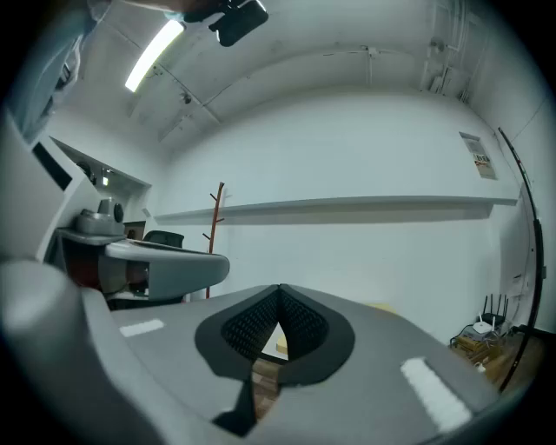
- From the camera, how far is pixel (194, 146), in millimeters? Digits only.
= 2063
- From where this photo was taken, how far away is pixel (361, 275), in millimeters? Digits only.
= 788
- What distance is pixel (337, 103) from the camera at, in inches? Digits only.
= 41.7
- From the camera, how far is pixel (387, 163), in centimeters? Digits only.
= 75.4
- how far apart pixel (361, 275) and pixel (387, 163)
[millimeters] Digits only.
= 833
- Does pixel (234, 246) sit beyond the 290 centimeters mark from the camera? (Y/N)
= N.
